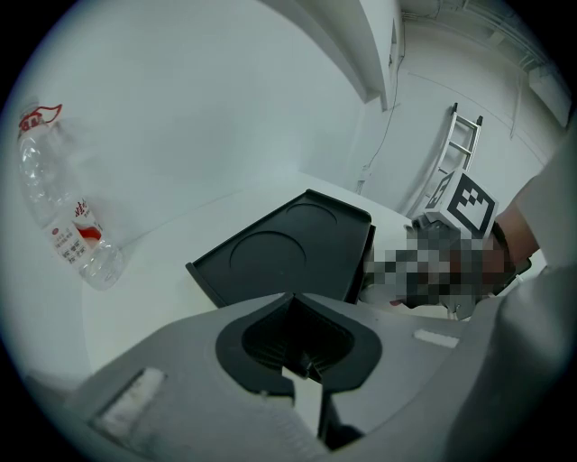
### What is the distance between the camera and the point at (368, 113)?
91.5 centimeters

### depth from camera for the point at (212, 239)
24.4 centimeters

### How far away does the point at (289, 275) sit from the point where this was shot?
13.1 centimeters

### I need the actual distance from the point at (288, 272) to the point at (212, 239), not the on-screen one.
18.8 centimeters

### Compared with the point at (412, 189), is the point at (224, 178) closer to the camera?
Yes

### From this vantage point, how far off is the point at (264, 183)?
46.5 centimeters

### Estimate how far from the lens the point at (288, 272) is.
13.4 centimeters

